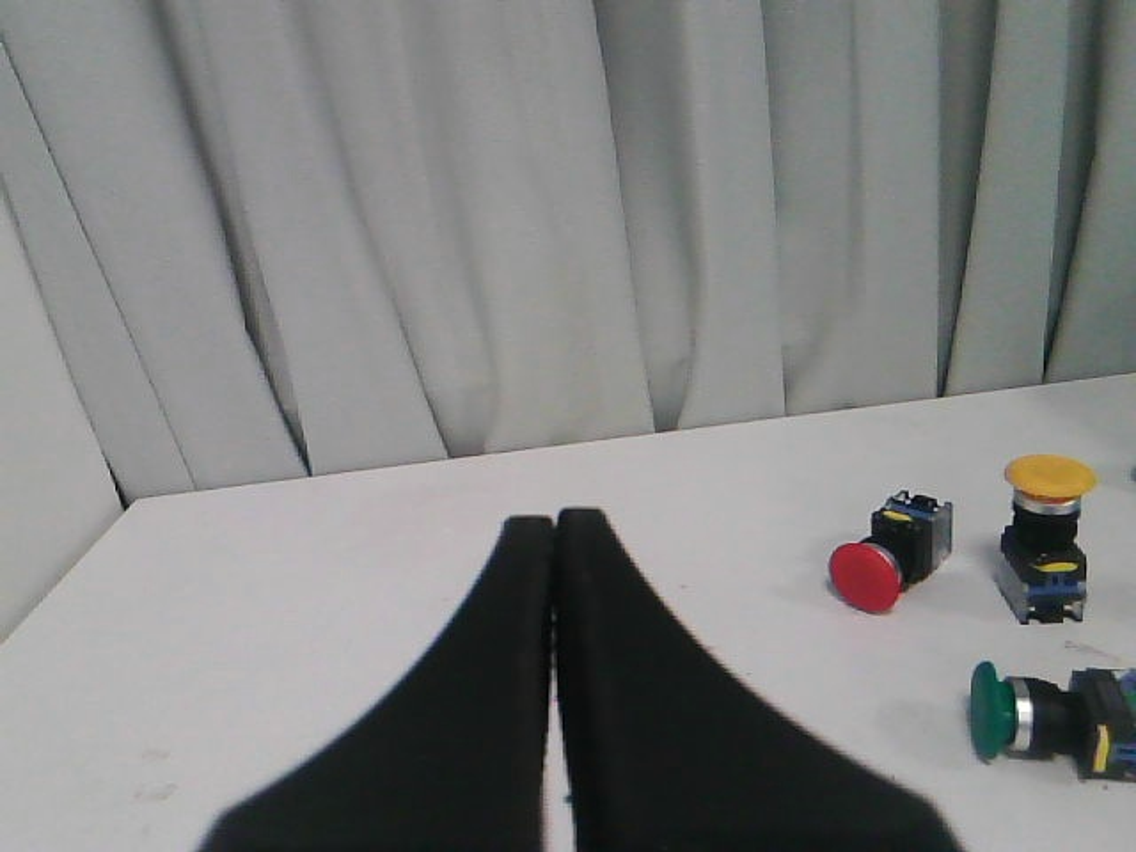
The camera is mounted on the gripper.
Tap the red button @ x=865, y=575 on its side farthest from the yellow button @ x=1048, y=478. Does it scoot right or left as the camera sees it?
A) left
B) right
B

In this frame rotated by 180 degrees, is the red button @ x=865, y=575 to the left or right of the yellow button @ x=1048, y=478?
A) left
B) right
B

